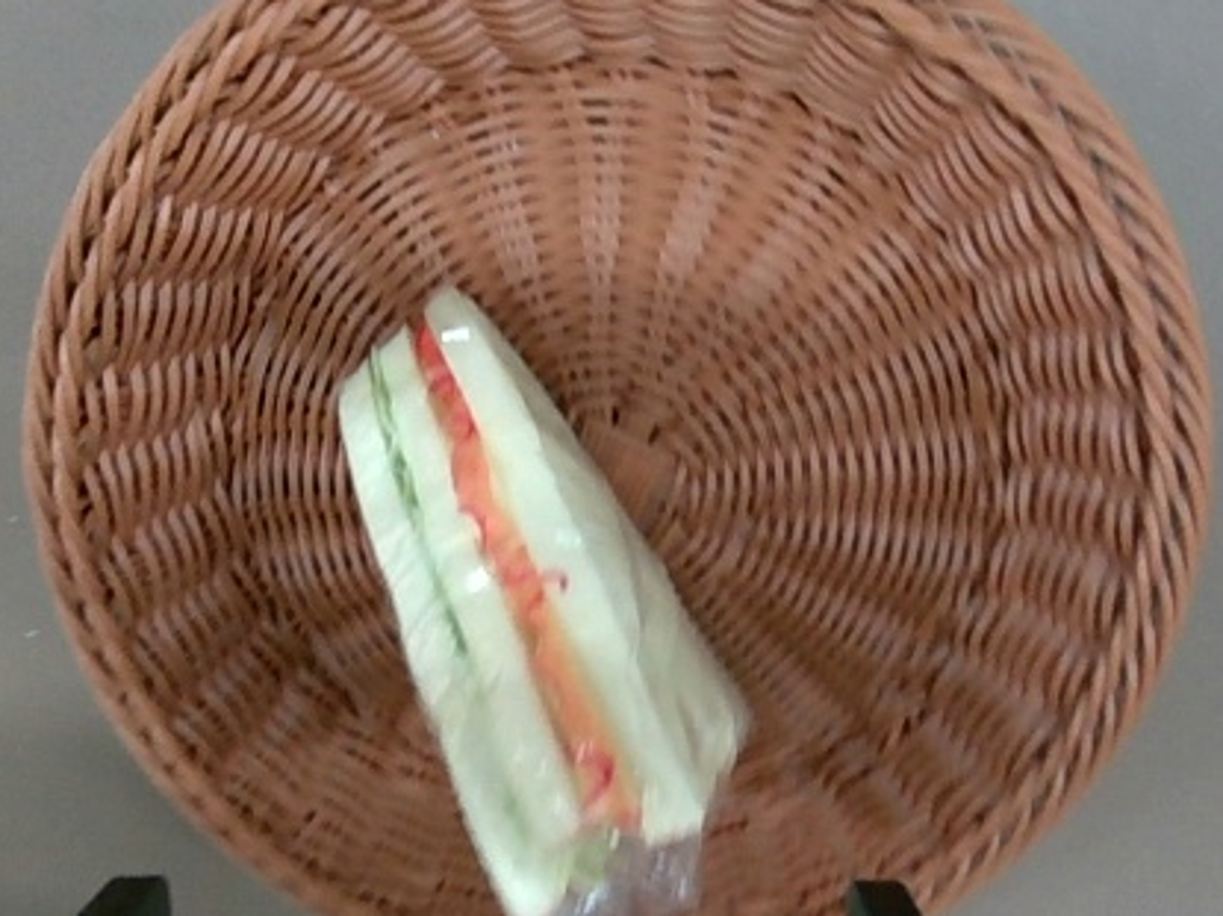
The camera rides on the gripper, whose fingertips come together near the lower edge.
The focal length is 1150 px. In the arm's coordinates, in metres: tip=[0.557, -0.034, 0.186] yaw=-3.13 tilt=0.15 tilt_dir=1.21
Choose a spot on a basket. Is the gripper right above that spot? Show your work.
Basket: at (820, 242)
Where the gripper would land: (564, 658)
Error right in the image ≈ 0.062 m
Error up in the image ≈ 0.081 m
Image right, in the arm's axes = (cos(yaw), sin(yaw)) = (cos(-3.13), sin(-3.13)) = (-1.000, -0.012)
Image up, in the arm's axes = (-sin(yaw), cos(yaw)) = (0.012, -1.000)
Move = error right × image right + error up × image up = 0.062 × (-1.000, -0.012) + 0.081 × (0.012, -1.000) = (-0.061, -0.082) m
Goal = tip + move = (0.557, -0.034) + (-0.061, -0.082) = (0.496, -0.116) m
Length of the move = √((-0.061)² + (-0.082)²) = 0.102 m
Lined up (within 0.02 m)? 0.102 ≥ 0.02, so no
